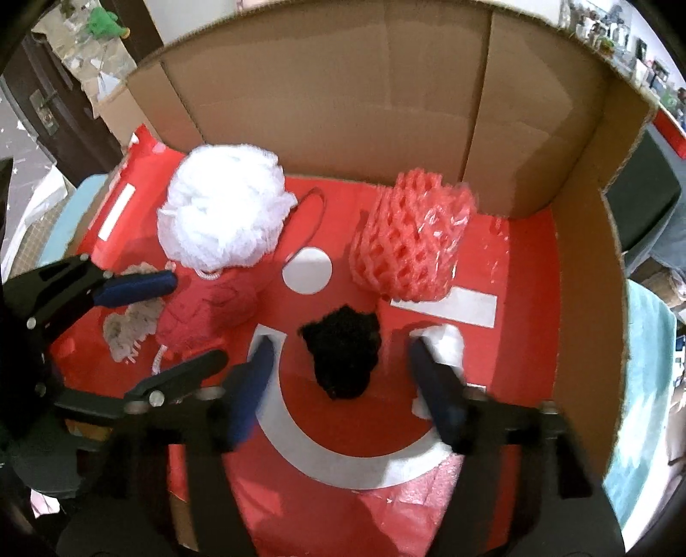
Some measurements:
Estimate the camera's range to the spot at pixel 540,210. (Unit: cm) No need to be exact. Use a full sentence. The camera is separated from the spot at pixel 540,210 by 14 cm.
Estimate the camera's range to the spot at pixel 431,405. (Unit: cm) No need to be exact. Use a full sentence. The camera is separated from the spot at pixel 431,405 by 8 cm.
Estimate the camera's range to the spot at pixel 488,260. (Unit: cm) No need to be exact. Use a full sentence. The camera is separated from the spot at pixel 488,260 by 15 cm.
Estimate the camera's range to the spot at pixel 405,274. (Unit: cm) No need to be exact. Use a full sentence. The camera is separated from the spot at pixel 405,274 by 12 cm.
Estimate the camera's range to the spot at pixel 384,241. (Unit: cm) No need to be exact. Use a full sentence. The camera is separated from the spot at pixel 384,241 by 12 cm.
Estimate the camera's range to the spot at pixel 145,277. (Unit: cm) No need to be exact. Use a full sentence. The camera is separated from the spot at pixel 145,277 by 13 cm.
